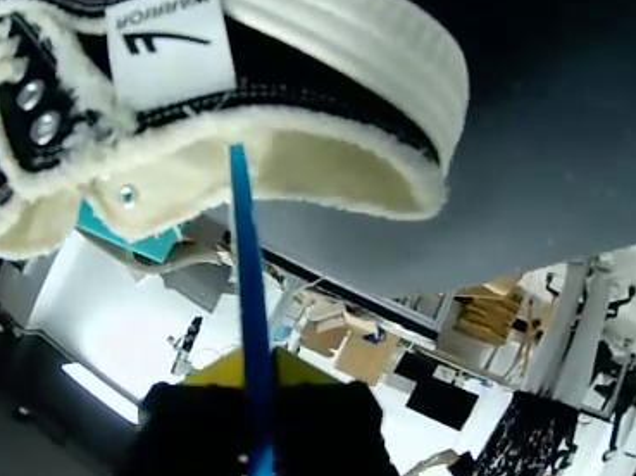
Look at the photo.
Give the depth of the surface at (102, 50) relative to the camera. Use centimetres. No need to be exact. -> 9 centimetres or so.
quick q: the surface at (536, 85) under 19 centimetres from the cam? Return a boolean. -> true
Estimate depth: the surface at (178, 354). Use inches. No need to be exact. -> 76 inches.
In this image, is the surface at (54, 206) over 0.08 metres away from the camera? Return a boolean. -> true
